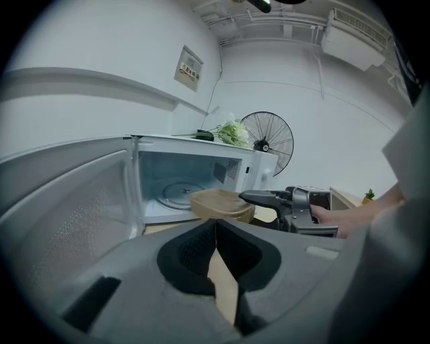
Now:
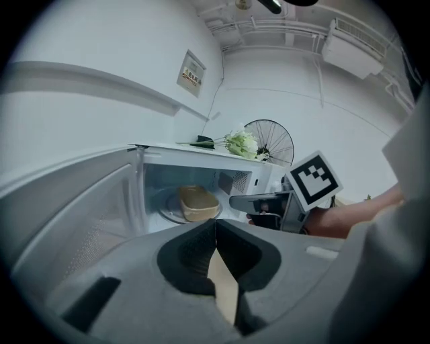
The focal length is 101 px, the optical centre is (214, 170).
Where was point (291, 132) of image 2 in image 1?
[291, 124]
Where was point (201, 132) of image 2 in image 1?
[201, 126]
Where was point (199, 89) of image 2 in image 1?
[197, 83]
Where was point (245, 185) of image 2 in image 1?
[236, 172]
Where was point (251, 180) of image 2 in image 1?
[242, 167]
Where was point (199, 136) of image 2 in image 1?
[198, 130]
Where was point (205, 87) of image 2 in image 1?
[203, 81]
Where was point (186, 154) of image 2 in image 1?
[178, 143]
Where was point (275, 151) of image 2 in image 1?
[275, 143]
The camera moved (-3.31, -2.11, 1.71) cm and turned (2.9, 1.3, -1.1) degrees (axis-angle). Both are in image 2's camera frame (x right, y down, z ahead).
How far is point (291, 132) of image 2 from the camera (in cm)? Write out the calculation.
Same point in image 1: (291, 124)
Lens distortion: too large to triangulate
Estimated depth ≈ 125.1 cm
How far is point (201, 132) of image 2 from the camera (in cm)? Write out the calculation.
Same point in image 1: (201, 126)
Lens distortion: small
Without the rotation = (201, 126) rotated by (-2.9, -1.3, 1.1) degrees = (200, 132)
Disparity in x = 200 − 201 = -1 px, too small to triangulate
Estimated depth ≈ 164.8 cm
